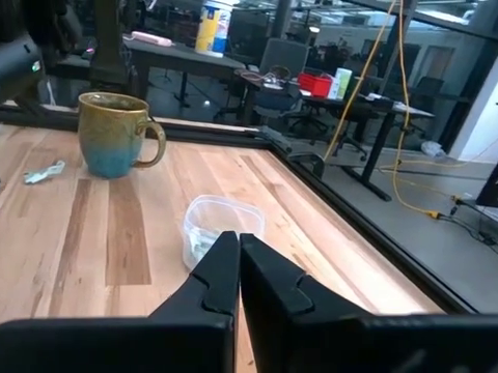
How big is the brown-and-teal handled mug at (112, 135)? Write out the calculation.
Real span ≈ 12.7 cm
Edge pixels: (78, 135), (165, 135)
Apparent span = 165 - 78 = 87 px
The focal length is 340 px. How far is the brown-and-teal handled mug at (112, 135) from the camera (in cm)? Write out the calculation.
Distance from the camera = focal length × real span / apparent span = 340 × 12.7 / 87 = 49.6 cm
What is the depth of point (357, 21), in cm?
364.3
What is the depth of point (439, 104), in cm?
427.7
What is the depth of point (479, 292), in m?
1.944
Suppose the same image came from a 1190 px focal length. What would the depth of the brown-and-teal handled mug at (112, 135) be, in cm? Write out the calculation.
Distance from the camera = focal length × real span / apparent span = 1190 × 12.7 / 87 = 173.7 cm
